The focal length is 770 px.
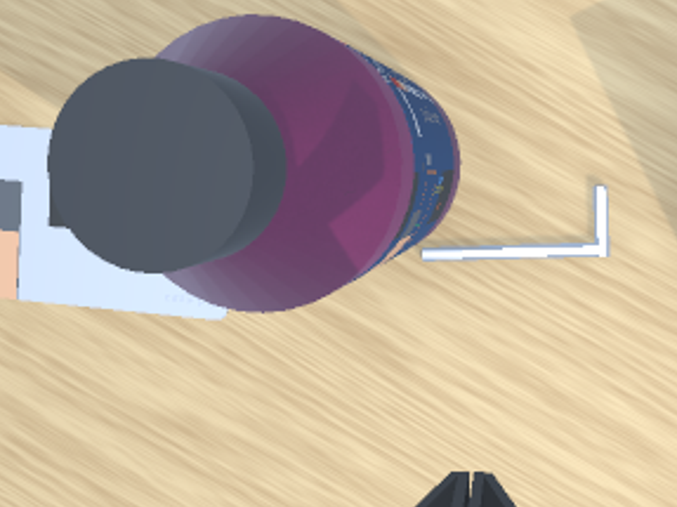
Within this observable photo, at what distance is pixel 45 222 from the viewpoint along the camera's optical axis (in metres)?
0.260

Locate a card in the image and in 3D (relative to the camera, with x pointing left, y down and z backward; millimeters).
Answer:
[36,241], at (91, -5, -261)

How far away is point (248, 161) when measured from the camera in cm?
10.9

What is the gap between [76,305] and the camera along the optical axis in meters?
0.260

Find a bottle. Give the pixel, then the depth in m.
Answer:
[251, 166], 0.109 m

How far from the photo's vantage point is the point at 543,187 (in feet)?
0.707

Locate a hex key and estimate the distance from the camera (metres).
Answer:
[541,248], 0.214 metres

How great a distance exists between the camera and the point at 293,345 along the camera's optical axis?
0.796 ft

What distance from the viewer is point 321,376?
241mm
